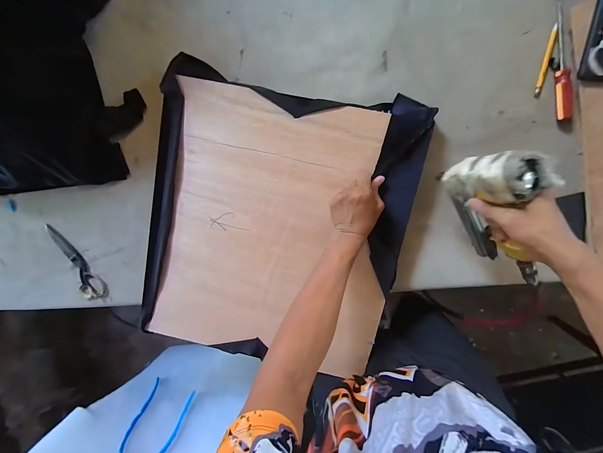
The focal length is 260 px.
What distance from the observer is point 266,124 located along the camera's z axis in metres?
0.50

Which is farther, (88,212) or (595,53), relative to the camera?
(88,212)

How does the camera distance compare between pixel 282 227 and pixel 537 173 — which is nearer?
pixel 537 173

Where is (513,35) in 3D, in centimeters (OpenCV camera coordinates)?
(39.0, -35.1, 47.7)

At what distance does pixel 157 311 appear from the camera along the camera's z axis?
1.979 feet

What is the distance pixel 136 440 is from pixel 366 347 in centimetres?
106.1

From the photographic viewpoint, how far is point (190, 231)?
54.3 cm

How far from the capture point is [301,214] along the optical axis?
52.5 cm

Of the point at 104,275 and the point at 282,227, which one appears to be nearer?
the point at 282,227

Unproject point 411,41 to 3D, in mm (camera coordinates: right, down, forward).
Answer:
(212, -357, 499)

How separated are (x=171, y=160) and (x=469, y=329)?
5.004 feet

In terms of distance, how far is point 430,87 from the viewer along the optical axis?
20.12 inches

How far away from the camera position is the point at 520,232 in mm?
339

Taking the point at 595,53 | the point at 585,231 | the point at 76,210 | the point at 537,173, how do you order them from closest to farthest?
1. the point at 537,173
2. the point at 595,53
3. the point at 585,231
4. the point at 76,210

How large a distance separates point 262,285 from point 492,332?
1333mm

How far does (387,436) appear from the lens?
10.98 inches

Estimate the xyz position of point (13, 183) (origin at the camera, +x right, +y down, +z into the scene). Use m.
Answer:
(-0.697, -0.105, 0.627)

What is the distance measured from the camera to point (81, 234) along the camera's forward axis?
622mm

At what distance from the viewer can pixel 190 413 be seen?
3.735 feet

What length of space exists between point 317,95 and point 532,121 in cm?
40.6

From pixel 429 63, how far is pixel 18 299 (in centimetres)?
119.0

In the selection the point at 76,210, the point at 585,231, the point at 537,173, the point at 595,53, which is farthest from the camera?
the point at 76,210

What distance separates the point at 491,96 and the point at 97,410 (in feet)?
5.52
